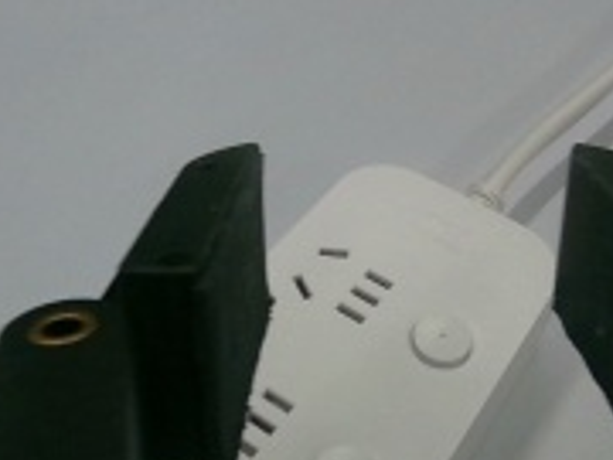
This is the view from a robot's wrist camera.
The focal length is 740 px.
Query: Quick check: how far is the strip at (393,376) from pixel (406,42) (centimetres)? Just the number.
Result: 18.4
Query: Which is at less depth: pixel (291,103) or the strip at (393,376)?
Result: strip at (393,376)
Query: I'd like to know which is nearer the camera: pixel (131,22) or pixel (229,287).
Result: pixel (229,287)
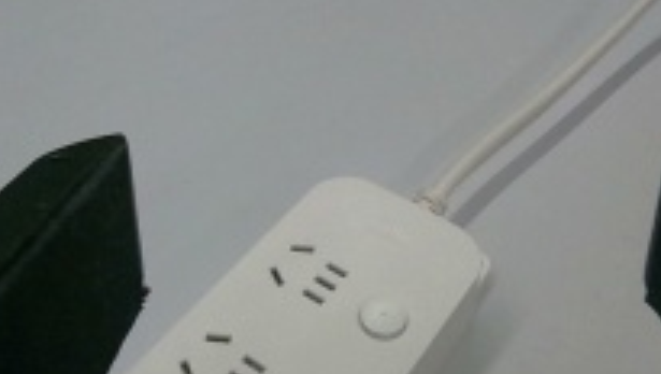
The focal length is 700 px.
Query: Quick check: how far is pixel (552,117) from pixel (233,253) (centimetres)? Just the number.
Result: 16.3
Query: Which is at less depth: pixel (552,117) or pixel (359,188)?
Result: pixel (359,188)
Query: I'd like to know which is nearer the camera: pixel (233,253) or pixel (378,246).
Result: pixel (378,246)
